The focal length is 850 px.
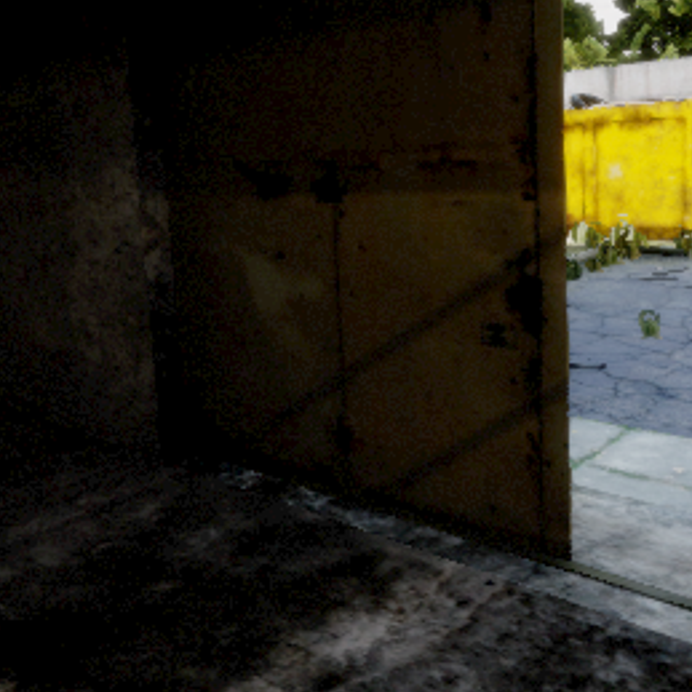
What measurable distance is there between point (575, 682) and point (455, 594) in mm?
742

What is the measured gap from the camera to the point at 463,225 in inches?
182

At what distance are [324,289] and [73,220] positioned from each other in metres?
2.19

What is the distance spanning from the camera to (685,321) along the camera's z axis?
11.6m

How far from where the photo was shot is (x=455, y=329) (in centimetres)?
479

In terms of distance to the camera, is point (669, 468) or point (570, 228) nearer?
point (669, 468)

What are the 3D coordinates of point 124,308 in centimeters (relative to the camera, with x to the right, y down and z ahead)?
(-162, -28, 600)

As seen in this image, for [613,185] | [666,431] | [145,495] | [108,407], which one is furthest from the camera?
[613,185]

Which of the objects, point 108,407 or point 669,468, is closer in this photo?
point 108,407

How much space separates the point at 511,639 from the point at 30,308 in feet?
14.9

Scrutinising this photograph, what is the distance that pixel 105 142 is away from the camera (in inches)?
226

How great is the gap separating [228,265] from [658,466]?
3.58 m

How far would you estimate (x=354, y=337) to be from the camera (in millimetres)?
5213

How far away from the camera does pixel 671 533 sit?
5712mm

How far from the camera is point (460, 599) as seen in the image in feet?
14.4

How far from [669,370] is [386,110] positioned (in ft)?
19.1

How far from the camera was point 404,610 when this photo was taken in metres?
4.28

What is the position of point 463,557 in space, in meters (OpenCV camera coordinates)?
(0.54, 1.06, 4.80)

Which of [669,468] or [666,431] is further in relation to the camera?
[666,431]

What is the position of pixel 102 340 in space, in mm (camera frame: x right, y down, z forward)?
(-1852, -47, 6249)

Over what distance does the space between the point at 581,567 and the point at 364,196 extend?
2176 mm

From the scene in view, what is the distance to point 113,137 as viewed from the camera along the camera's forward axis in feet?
18.6

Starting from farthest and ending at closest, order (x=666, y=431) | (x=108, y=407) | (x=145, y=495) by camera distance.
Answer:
(x=666, y=431)
(x=108, y=407)
(x=145, y=495)
